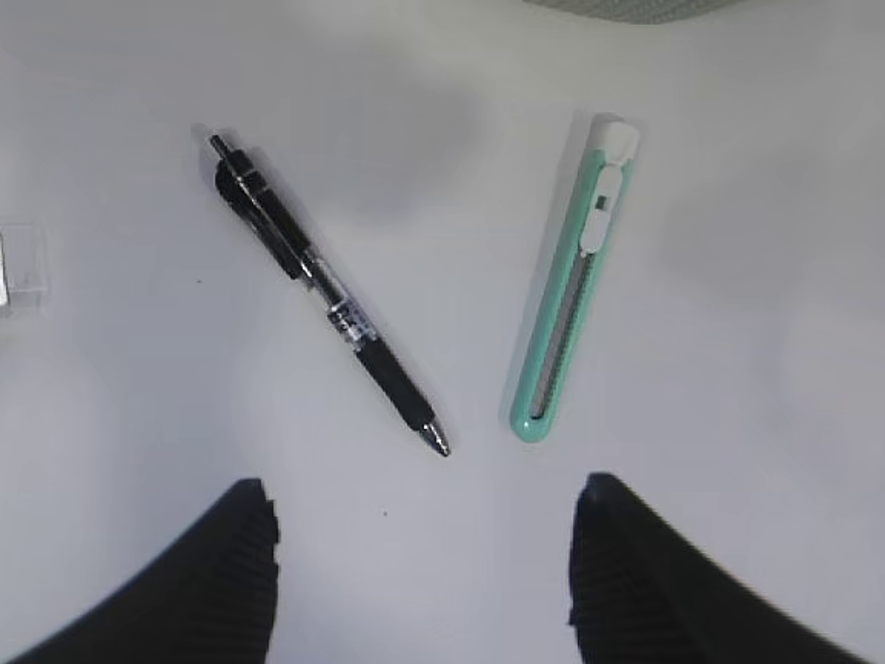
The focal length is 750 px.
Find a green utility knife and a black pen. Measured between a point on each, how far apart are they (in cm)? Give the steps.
Green utility knife: pixel (613, 139), depth ≈ 28.7 cm
Black pen: pixel (241, 185), depth ≈ 27.2 cm
Offset across the image ≈ 13.9 cm
Depth offset = 28.7 - 27.2 = 1.5 cm
Distance = sqrt(offset across the image^2 + depth offset^2) = sqrt(13.9^2 + 1.5^2) = 14.0 cm
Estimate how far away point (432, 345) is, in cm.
29.6
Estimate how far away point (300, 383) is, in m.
0.29
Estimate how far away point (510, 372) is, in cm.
30.1
